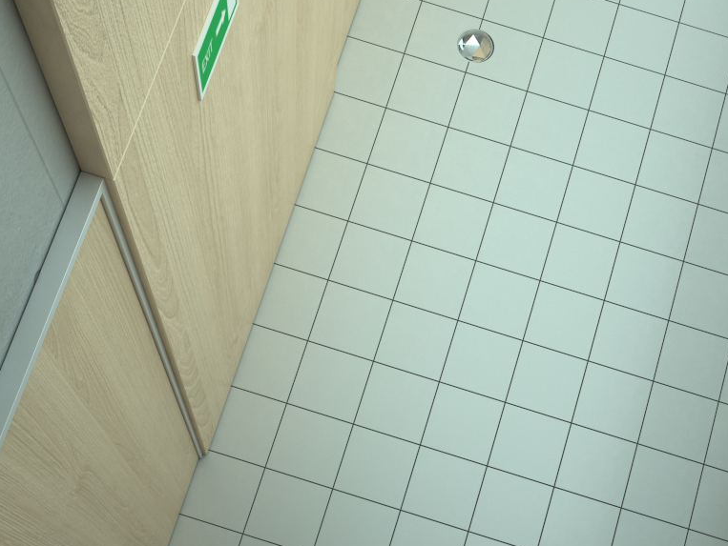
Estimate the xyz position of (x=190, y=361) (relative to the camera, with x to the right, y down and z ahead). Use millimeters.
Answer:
(-601, 291, 2853)

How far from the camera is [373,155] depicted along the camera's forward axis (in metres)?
4.40

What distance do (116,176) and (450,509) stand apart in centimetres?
233

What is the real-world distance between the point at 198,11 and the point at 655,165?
299 cm

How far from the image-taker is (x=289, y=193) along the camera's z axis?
157 inches

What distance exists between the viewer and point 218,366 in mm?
3347

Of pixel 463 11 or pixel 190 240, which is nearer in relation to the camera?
pixel 190 240

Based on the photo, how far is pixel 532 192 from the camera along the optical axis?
438 cm

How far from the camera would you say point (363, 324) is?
3972mm

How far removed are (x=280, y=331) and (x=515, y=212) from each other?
1.31 m

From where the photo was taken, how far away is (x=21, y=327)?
1642 millimetres

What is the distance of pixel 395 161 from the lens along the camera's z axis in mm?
4394

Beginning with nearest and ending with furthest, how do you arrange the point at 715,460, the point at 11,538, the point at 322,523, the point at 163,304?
1. the point at 11,538
2. the point at 163,304
3. the point at 322,523
4. the point at 715,460

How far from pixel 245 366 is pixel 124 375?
5.17 ft

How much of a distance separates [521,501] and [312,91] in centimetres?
200

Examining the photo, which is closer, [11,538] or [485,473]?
[11,538]

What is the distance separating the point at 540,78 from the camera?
4.69 metres

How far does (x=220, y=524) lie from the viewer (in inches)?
136

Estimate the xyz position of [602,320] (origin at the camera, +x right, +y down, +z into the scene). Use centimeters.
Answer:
(114, 23, 409)

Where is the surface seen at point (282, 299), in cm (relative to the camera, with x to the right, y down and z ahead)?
(-38, 12, 399)

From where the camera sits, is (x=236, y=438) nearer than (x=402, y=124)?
Yes

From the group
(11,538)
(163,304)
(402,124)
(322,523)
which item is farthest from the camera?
(402,124)

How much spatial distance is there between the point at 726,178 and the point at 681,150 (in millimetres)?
264
